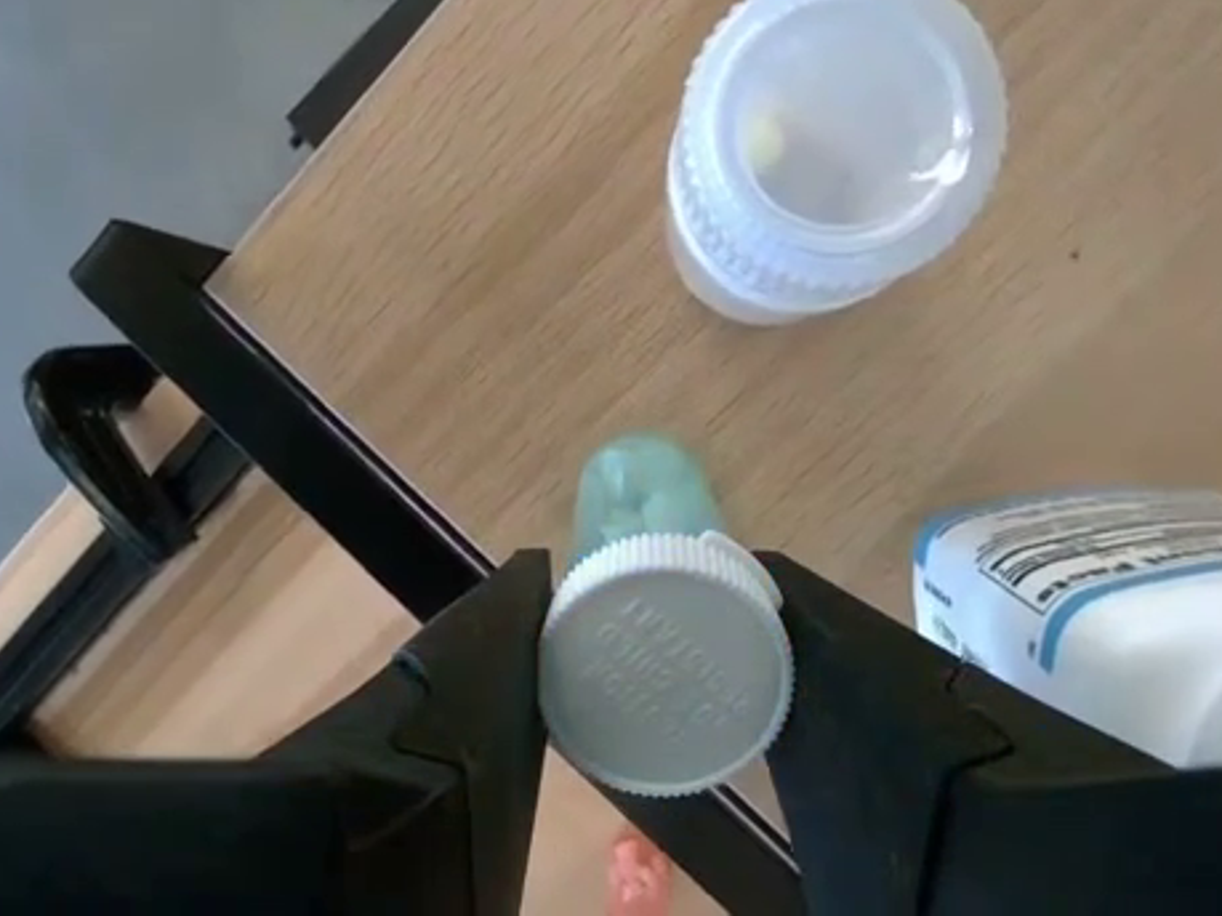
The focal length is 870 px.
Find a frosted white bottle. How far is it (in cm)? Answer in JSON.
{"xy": [1207, 619], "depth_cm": 8.0}
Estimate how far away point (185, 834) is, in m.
0.03
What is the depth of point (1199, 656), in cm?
7.7
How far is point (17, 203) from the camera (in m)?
1.19
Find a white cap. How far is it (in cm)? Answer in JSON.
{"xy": [664, 677], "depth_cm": 8.5}
